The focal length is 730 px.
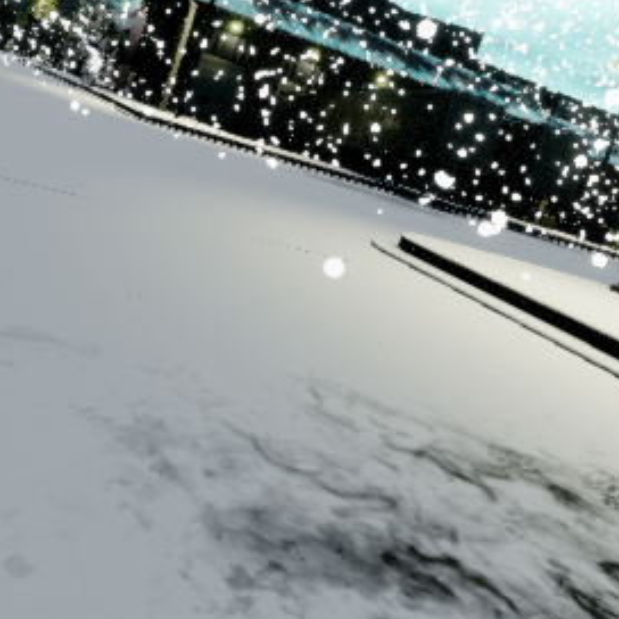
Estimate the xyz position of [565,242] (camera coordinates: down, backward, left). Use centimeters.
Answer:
(-340, -3481, -1155)

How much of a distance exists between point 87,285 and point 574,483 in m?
2.79

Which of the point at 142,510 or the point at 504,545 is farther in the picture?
the point at 504,545

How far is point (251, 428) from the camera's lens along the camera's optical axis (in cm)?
324

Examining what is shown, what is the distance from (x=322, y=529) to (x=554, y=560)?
99 cm

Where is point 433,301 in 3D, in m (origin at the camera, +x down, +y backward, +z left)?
(-0.16, -7.92, -1.26)

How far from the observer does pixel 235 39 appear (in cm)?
3827

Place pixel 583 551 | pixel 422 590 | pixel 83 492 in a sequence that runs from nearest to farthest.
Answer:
1. pixel 83 492
2. pixel 422 590
3. pixel 583 551

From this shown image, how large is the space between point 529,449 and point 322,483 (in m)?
1.70

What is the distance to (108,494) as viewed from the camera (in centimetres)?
239

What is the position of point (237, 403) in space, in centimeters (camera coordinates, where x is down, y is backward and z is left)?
(40, -344, 34)

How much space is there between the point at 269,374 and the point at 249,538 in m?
1.55

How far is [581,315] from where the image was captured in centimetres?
830

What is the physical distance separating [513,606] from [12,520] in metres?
1.62

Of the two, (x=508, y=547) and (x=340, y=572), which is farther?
(x=508, y=547)

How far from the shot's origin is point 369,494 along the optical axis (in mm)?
3072

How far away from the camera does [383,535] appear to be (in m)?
2.79

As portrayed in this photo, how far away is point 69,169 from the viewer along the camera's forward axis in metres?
8.39

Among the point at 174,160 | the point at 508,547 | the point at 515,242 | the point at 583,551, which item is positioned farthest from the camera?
the point at 515,242

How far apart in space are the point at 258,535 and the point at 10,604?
2.83 feet

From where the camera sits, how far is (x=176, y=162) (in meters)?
13.6

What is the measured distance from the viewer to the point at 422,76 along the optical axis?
38.5m
